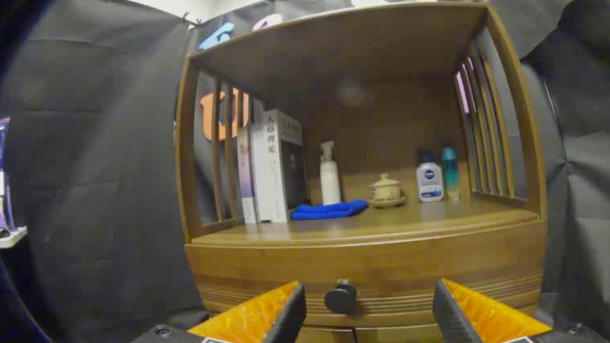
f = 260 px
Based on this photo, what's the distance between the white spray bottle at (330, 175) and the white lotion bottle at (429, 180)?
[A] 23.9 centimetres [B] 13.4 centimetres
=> A
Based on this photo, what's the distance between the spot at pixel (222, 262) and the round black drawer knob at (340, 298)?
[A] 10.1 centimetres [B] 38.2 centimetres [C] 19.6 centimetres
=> C
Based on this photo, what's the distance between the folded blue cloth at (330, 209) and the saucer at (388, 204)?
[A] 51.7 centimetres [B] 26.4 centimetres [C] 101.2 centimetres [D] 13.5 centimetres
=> D
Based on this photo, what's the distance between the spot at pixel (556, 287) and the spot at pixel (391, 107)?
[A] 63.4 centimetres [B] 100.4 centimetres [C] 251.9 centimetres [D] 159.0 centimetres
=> B
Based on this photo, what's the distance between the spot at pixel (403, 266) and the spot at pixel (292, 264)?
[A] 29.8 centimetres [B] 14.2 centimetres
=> B
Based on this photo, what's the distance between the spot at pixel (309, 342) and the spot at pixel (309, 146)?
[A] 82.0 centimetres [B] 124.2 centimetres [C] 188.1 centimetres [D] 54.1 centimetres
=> D
